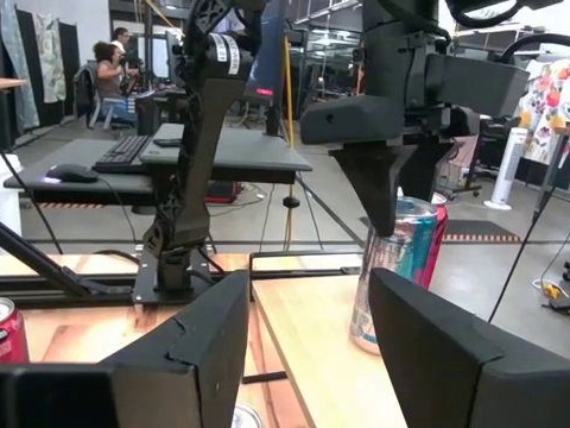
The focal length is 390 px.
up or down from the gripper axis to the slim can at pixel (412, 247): Down
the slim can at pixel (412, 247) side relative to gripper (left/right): Right
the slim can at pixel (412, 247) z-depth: 0.31 m
